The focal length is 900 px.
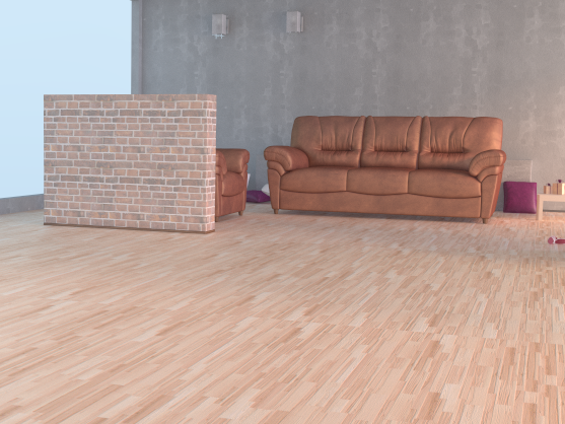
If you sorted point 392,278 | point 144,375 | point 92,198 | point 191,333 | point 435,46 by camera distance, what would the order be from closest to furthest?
point 144,375
point 191,333
point 392,278
point 92,198
point 435,46

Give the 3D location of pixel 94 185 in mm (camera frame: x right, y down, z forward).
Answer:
(-1489, -214, 7048)

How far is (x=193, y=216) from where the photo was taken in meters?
6.84

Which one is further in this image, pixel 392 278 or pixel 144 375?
pixel 392 278

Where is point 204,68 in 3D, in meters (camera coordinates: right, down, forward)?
(-0.92, -1.69, 10.58)

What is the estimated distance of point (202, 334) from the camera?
3410 mm

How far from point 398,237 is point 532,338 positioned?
3360mm

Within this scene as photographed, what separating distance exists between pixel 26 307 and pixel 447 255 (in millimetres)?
3050

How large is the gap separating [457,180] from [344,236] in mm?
1757

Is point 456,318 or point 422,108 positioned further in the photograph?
point 422,108

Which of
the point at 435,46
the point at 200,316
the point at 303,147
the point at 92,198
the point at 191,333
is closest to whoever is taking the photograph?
the point at 191,333

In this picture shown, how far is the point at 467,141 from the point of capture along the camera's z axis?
347 inches

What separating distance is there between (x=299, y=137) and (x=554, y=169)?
8.77ft

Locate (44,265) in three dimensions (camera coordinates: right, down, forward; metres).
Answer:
(-1.36, 0.30, 5.03)

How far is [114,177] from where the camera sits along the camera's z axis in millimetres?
6996

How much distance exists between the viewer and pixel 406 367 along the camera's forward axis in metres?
3.02

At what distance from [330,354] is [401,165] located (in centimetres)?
588

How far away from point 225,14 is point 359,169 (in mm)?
3085

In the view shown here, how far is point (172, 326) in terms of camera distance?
3.54m

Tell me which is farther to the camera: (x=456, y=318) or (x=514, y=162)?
(x=514, y=162)

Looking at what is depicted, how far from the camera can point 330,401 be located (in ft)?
8.55

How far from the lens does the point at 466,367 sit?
120 inches

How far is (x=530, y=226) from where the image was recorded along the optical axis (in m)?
8.00
